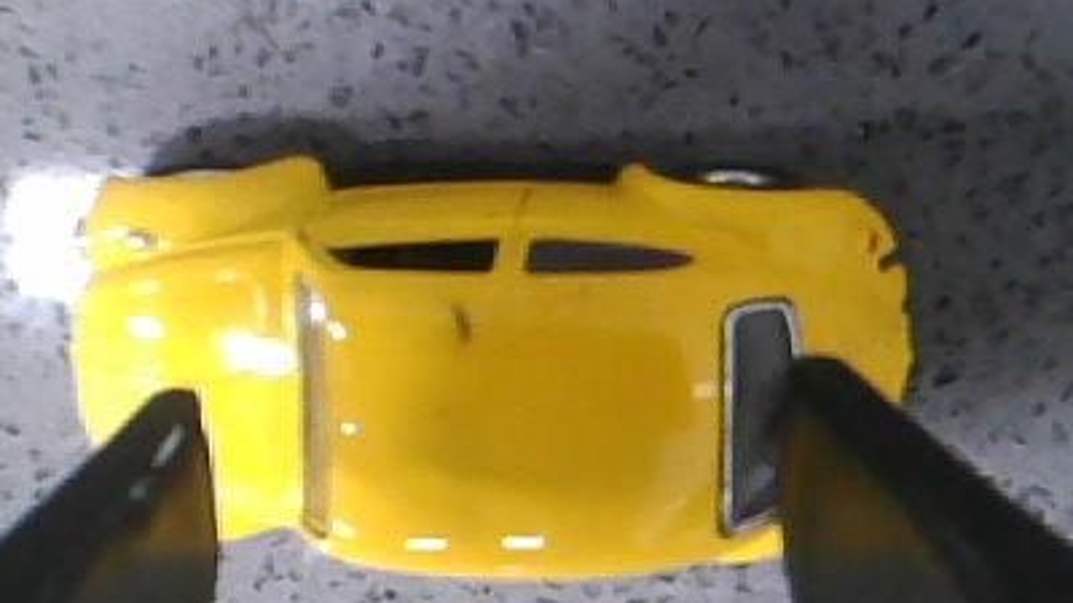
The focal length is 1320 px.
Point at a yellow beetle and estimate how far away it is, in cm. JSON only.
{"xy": [489, 379], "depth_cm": 14.1}
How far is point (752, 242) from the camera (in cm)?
14.9
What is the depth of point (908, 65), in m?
0.17
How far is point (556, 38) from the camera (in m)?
0.17
